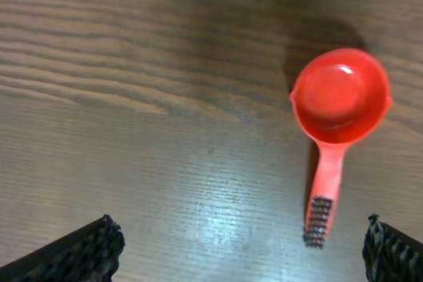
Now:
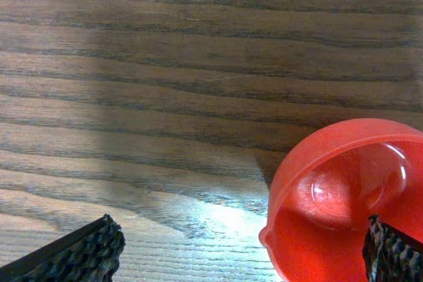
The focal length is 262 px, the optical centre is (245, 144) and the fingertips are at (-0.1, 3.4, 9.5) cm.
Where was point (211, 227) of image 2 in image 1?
[258, 117]
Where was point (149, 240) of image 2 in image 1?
[222, 124]
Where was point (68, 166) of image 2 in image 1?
[183, 76]
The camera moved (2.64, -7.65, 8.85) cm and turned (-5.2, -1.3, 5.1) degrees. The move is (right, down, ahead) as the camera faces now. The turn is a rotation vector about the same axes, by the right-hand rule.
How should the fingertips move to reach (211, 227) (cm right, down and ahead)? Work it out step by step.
Match in image 1: (258, 117)
Lens distortion: small
Without the rotation = (258, 117) rotated by (5.2, 1.3, -5.1) degrees = (261, 91)
Disparity in y = 91 − 227 = -136 px
Pixels from centre = 91 − 144 = -53 px
Depth = (focal length × move down − pixels from centre × move ahead) / disparity = (262 × (-7.65) − (-53) × 8.85) / (-136) = (-2004.3 − (-469.05)) / (-136) = -1535.25 / (-136) = 11.3 cm
Right of the camera = (x − centre x) × depth / focal length = (211 − 245) × 11.3 / 262 = -1.5 cm
Down from the camera = (y − centre y) × depth / focal length = (227 − 144) × 11.3 / 262 = 3.6 cm
Offset = (right, down, depth) − fingertips = (-1.5, 3.6, 11.3) − (-0.1, 3.4, 9.5) = (-1.4, 0.2, 1.8) cm
Is that point where the fingertips would close? maybe
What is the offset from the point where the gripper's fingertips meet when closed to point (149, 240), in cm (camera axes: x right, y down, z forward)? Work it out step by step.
Match in image 1: (222, 124)
Lens distortion: small
Without the rotation = (222, 124) rotated by (5.2, 1.3, -5.1) degrees = (225, 102)
Disparity in y = 102 − 240 = -138 px
Pixels from centre = 102 − 144 = -42 px
Depth = (focal length × move down − pixels from centre × move ahead) / disparity = (262 × (-7.65) − (-42) × 8.85) / (-138) = (-2004.3 − (-371.7)) / (-138) = -1632.6 / (-138) = 11.8 cm
Right of the camera = (x − centre x) × depth / focal length = (149 − 245) × 11.8 / 262 = -4.3 cm
Down from the camera = (y − centre y) × depth / focal length = (240 − 144) × 11.8 / 262 = 4.3 cm
Offset = (right, down, depth) − fingertips = (-4.3, 4.3, 11.8) − (-0.1, 3.4, 9.5) = (-4.2, 0.9, 2.3) cm
Is that point where the fingertips would close? no
